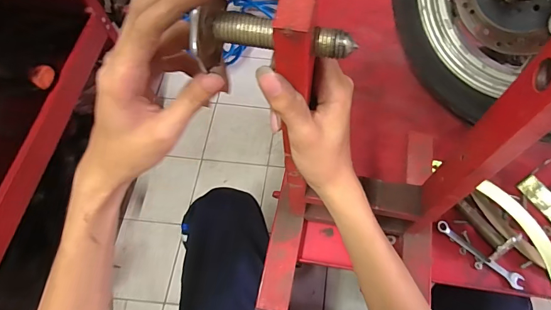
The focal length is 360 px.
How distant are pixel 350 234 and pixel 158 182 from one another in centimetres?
94.0

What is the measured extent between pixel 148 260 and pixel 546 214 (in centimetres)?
92.5

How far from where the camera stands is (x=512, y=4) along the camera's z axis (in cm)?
41.8

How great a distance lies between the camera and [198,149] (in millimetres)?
1161

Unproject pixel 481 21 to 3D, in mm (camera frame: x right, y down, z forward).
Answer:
(278, -180, 454)

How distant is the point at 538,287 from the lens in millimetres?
465

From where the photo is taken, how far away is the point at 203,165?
113.4 cm

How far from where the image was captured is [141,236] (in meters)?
1.042

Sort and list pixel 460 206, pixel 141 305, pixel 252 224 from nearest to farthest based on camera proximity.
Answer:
pixel 460 206
pixel 252 224
pixel 141 305

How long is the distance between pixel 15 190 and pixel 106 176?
0.533m

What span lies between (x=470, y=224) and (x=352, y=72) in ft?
1.163

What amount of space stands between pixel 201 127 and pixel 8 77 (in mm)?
496

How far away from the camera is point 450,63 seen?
53.5 centimetres

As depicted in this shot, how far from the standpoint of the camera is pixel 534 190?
0.510 m

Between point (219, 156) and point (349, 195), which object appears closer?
point (349, 195)

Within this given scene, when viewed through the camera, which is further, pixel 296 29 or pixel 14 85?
pixel 14 85

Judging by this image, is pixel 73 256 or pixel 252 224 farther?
pixel 252 224

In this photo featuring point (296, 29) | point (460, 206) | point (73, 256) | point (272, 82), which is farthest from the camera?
point (460, 206)

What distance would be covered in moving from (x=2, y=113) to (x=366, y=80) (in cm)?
72.3

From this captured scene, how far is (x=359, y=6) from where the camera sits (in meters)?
0.738

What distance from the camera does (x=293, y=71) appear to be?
21.7 cm

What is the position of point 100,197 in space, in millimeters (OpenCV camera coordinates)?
(-126, 31, 281)

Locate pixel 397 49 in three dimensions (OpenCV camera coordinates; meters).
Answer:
(0.236, -0.202, 0.669)
